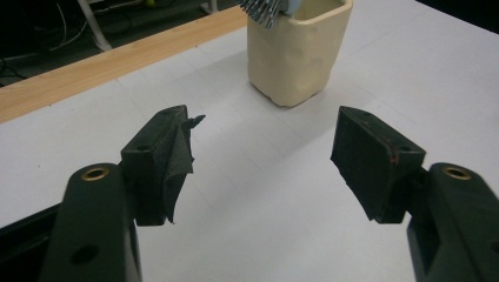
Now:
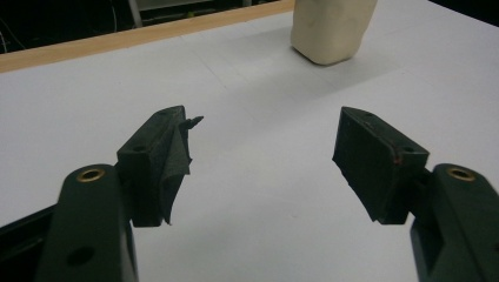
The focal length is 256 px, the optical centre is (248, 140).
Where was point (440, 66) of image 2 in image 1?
[419, 90]
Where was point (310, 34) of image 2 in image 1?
[269, 75]
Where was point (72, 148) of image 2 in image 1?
out of view
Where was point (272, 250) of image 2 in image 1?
out of view
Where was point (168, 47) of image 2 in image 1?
[102, 98]
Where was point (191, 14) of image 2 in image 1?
[150, 0]
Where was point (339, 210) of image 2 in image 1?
out of view
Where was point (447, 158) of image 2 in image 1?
hidden
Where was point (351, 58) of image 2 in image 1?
[320, 91]
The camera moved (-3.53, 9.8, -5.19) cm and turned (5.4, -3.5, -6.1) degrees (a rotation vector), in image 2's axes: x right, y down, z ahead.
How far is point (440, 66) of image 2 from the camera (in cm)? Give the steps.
Same point in image 1: (419, 90)
Lens distortion: small
Without the rotation = (419, 90) rotated by (-5.4, 3.5, 6.1) degrees = (444, 133)
Disparity in y = 133 - 66 = 67 px
Pixels from centre = 133 - 140 = -7 px
Depth = (focal length * move down - pixels from centre * move ahead) / disparity = (256 * 9.8 - (-7) * (-5.19)) / 67 = (2508.8 - 36.33) / 67 = 2472.47 / 67 = 36.9 cm
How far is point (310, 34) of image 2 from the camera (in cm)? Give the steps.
Same point in image 1: (269, 75)
Lens distortion: small
Without the rotation = (269, 75) rotated by (-5.4, 3.5, 6.1) degrees = (290, 103)
Disparity in y = 103 - 34 = 69 px
Pixels from centre = 103 - 140 = -37 px
Depth = (focal length * move down - pixels from centre * move ahead) / disparity = (256 * 9.8 - (-37) * (-5.19)) / 69 = (2508.8 - 192.03) / 69 = 2316.77 / 69 = 33.6 cm
